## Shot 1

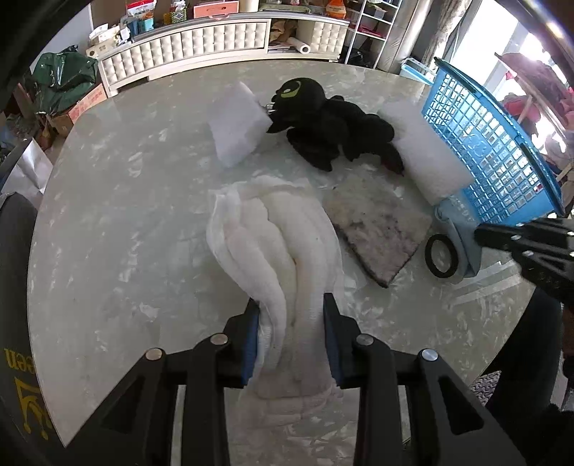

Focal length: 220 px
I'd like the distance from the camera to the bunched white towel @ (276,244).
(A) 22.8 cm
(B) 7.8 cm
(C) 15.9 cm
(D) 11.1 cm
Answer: (D) 11.1 cm
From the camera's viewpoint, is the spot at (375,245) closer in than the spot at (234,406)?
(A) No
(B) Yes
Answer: (A) No
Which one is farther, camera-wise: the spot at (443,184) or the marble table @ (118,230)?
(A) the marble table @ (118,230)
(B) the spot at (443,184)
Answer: (B) the spot at (443,184)
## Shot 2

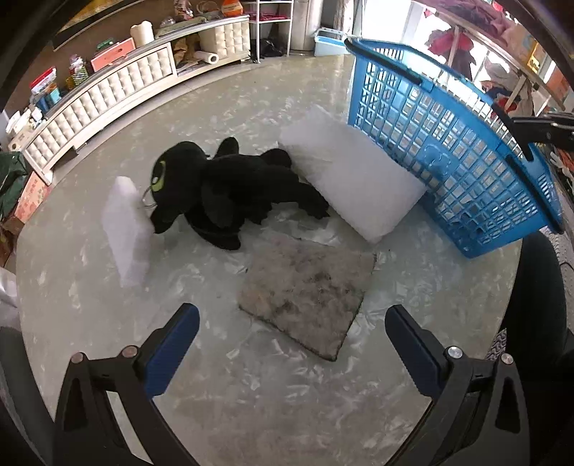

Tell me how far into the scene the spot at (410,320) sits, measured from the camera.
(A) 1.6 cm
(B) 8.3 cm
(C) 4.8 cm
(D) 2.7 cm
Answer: (B) 8.3 cm
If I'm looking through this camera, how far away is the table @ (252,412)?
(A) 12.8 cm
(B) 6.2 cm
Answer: (A) 12.8 cm
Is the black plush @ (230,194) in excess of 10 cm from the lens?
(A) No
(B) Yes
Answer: (B) Yes
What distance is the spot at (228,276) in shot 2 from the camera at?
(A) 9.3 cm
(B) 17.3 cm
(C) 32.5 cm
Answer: (B) 17.3 cm
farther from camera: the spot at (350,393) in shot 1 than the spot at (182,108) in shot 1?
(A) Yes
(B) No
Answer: (B) No
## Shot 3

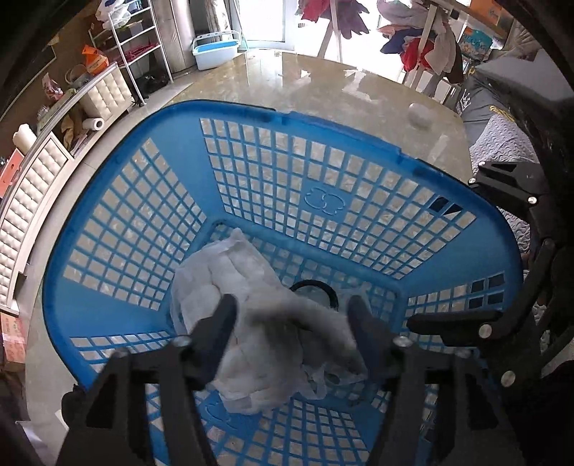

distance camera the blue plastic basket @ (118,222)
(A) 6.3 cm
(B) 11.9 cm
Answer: (B) 11.9 cm
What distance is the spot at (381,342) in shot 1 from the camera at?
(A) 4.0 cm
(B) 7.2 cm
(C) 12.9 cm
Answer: (B) 7.2 cm
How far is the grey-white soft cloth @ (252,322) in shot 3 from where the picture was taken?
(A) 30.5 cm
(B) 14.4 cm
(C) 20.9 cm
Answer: (B) 14.4 cm
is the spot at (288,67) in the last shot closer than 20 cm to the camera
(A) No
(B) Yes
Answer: (A) No
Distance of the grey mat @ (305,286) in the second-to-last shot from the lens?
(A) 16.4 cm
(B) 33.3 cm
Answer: (A) 16.4 cm
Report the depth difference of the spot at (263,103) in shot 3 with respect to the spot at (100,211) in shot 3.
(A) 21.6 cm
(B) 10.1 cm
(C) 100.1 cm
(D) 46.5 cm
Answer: (A) 21.6 cm
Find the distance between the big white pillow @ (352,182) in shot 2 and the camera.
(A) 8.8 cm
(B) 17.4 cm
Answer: (B) 17.4 cm
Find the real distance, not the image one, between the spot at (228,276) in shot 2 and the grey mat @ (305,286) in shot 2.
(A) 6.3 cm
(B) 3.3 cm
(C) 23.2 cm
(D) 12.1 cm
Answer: (A) 6.3 cm
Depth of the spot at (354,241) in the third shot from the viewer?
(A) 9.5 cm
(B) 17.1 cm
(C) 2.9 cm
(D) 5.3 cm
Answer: (B) 17.1 cm
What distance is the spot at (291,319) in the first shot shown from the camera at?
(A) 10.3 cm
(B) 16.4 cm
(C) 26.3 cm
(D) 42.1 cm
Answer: (A) 10.3 cm
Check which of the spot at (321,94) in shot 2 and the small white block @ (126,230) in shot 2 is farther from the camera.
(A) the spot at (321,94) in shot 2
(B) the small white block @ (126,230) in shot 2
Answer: (A) the spot at (321,94) in shot 2
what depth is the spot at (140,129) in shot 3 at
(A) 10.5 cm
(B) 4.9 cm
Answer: (A) 10.5 cm
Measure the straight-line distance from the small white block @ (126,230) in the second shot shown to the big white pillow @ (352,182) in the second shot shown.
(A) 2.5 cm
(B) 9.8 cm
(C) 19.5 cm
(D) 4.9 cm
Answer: (C) 19.5 cm
